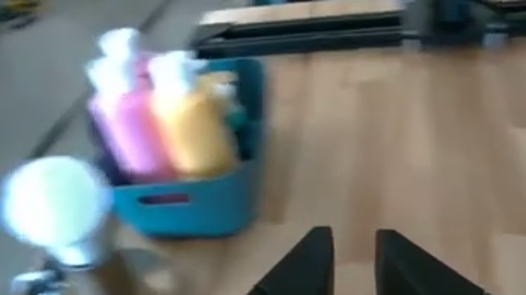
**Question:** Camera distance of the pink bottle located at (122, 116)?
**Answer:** Approx. 37.6 cm

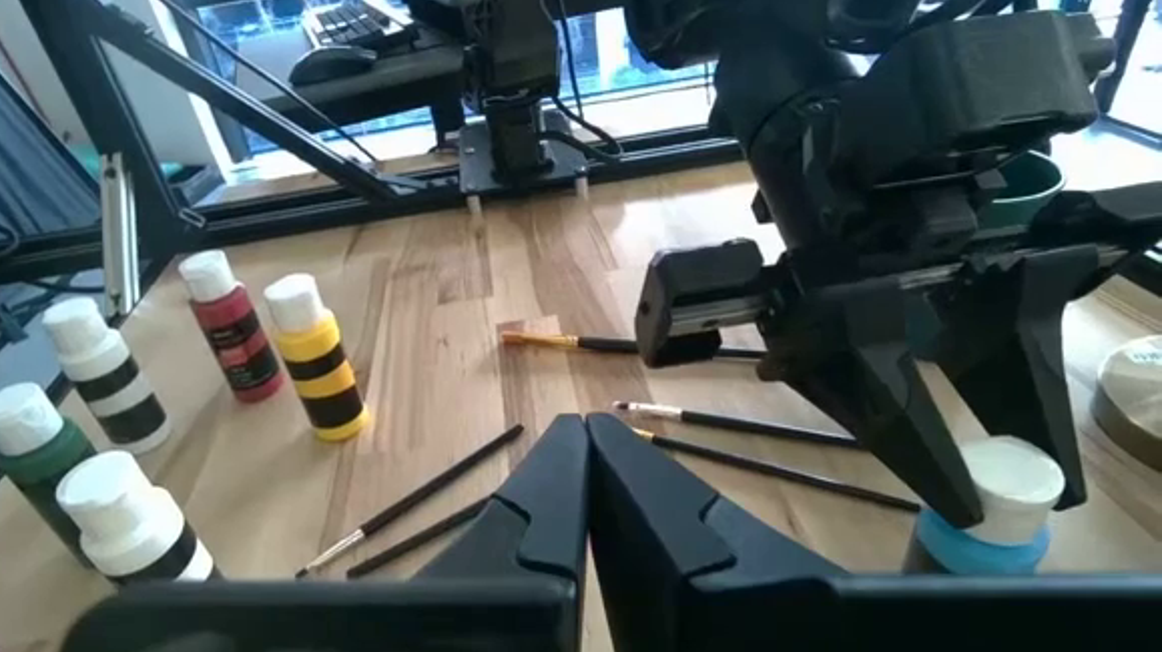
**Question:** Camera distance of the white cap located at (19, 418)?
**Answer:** Approx. 28.5 cm

